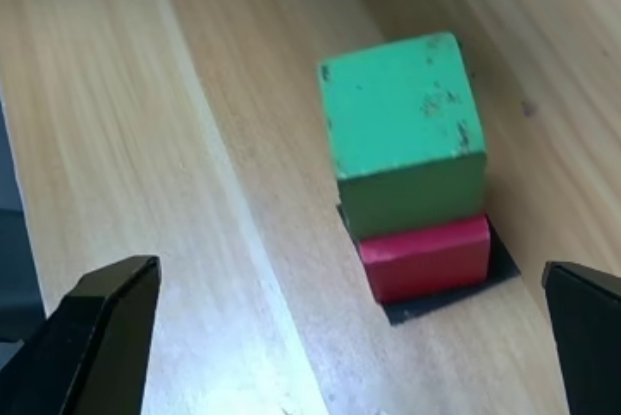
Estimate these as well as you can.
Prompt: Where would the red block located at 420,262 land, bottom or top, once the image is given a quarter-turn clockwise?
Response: bottom

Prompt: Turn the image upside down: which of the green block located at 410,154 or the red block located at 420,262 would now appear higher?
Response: the red block

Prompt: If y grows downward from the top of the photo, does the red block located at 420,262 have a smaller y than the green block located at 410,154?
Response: no

